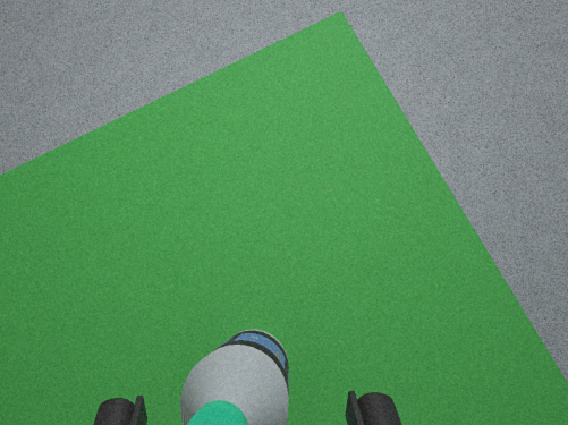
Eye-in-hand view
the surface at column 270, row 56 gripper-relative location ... 3.5 cm to the right, 4.5 cm up, 40.0 cm forward
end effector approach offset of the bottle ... 6.5 cm
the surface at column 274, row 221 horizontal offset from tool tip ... 3.6 cm to the right
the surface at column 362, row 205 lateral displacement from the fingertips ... 12.3 cm to the right
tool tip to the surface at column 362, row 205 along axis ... 28.0 cm
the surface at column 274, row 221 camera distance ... 43.0 cm
